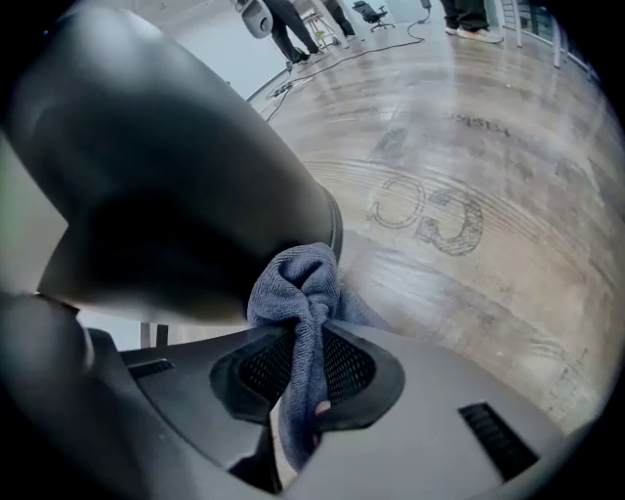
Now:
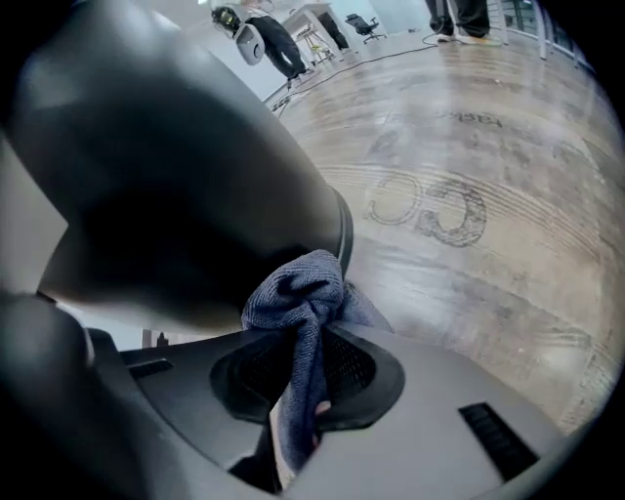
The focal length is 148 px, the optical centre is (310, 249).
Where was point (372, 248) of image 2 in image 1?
[374, 249]
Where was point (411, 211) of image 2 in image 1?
[413, 216]
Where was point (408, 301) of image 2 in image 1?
[404, 301]
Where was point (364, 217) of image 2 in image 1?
[368, 218]
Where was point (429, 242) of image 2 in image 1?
[427, 248]
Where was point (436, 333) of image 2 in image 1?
[426, 332]
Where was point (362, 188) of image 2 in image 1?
[366, 188]
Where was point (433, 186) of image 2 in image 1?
[435, 192]
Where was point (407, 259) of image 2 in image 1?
[406, 262]
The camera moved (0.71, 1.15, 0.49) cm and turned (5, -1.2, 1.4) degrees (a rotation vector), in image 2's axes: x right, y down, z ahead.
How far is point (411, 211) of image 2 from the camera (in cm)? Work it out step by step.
In image 1: (413, 216)
Lens distortion: too large to triangulate
Depth ≈ 11.6 cm
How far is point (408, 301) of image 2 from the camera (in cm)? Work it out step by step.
In image 1: (404, 301)
Lens distortion: too large to triangulate
Depth ≈ 9.5 cm
